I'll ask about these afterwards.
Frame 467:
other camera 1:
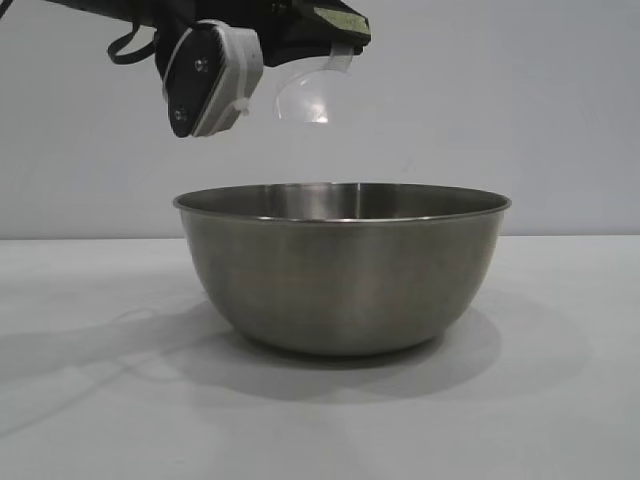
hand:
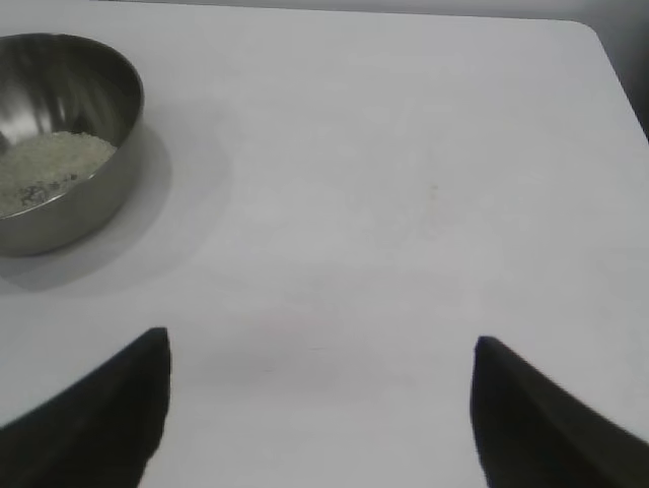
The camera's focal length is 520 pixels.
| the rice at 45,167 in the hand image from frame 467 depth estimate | 0.448 meters |
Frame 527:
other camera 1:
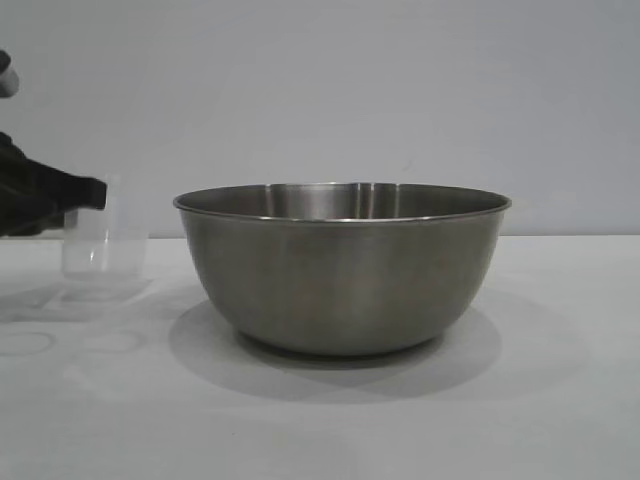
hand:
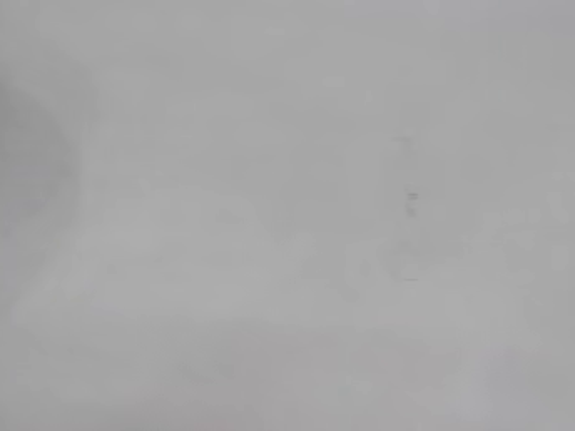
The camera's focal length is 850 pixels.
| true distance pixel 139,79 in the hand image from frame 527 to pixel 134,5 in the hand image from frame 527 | 0.071 meters |
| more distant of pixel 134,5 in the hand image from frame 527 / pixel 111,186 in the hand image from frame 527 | pixel 134,5 in the hand image from frame 527 |
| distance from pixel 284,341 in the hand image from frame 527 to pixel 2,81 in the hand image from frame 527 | 0.239 meters |
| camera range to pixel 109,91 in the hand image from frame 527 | 0.493 meters |
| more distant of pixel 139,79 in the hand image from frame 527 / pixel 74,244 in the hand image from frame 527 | pixel 139,79 in the hand image from frame 527 |
